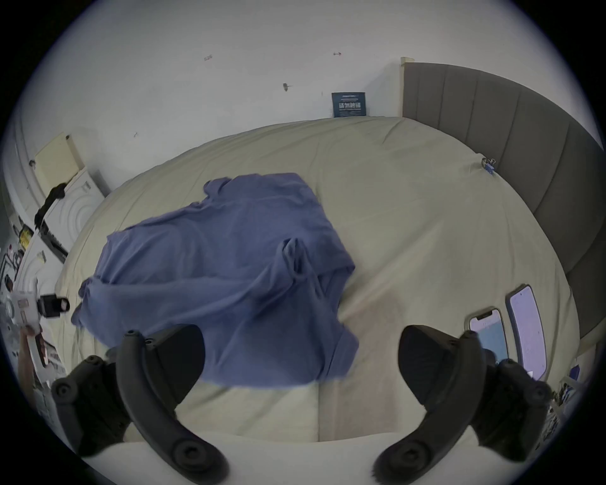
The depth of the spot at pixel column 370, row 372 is 0.139m.
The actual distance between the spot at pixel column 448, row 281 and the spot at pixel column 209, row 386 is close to 0.313m.
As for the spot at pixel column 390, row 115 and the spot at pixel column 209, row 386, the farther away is the spot at pixel column 390, row 115.
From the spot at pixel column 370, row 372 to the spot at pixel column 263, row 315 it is 0.129m.
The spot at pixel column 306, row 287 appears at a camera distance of 0.197m.
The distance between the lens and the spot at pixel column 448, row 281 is 0.177m.
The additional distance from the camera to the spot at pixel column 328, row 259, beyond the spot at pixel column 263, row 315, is 0.031m.
